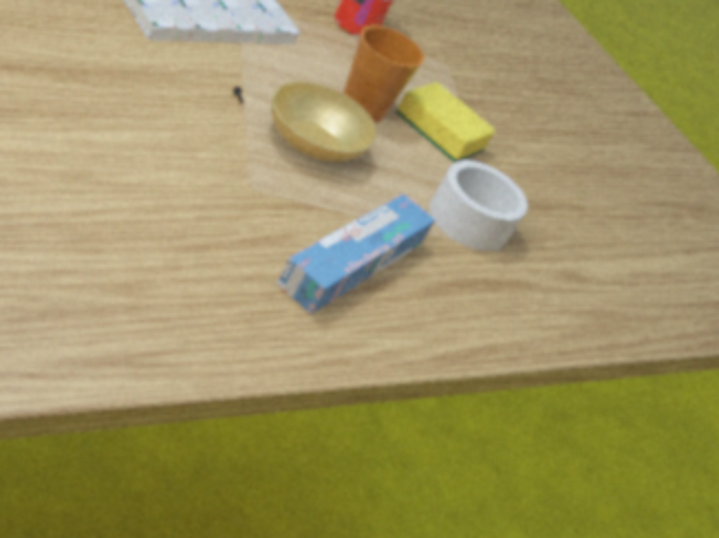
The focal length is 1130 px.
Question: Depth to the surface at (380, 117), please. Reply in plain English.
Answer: It's roughly 1.34 m from the lens.

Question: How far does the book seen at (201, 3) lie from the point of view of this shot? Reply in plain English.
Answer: About 1.35 m.

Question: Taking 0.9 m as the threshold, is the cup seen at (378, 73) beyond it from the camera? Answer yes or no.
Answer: Yes.

